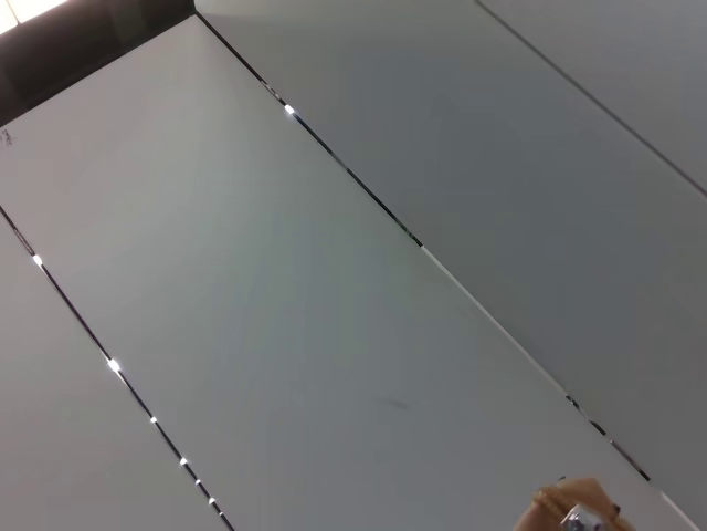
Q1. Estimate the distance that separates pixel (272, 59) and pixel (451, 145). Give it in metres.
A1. 0.343m

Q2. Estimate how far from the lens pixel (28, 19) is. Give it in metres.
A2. 2.551m

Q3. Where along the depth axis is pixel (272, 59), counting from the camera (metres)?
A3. 0.919m

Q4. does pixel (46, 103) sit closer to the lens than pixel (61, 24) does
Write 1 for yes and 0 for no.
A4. 1

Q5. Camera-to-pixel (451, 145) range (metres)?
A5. 0.704m

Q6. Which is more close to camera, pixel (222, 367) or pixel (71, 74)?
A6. Pixel (222, 367)

